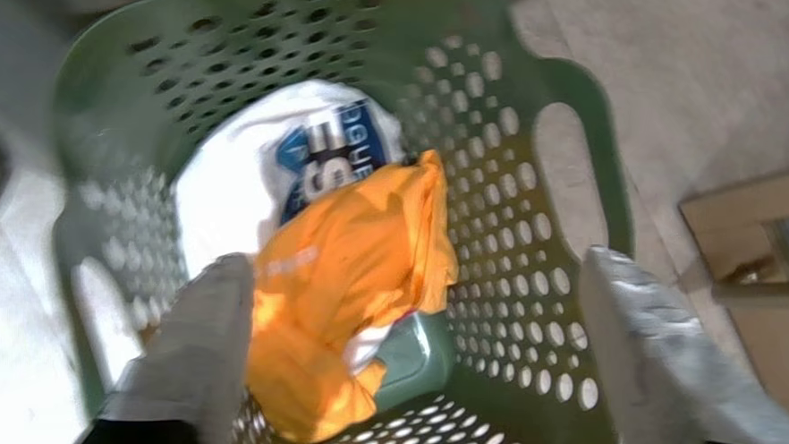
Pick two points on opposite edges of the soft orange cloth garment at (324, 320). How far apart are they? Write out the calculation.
Physical size ≈ 28.5 cm
Edges: (263, 412), (437, 153)
Apparent size = √((437 - 263)² + (412 - 153)²) = 312 px
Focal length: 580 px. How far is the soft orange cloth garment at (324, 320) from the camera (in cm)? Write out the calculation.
Distance from the camera = focal length × physical size / apparent size = 580 × 28.5 / 312 = 53.0 cm
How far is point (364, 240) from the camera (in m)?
0.496
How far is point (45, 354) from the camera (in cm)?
61.0
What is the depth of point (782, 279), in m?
0.598
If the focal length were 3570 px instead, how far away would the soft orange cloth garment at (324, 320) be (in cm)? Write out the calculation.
Distance from the camera = focal length × physical size / apparent size = 3570 × 28.5 / 312 = 326.1 cm
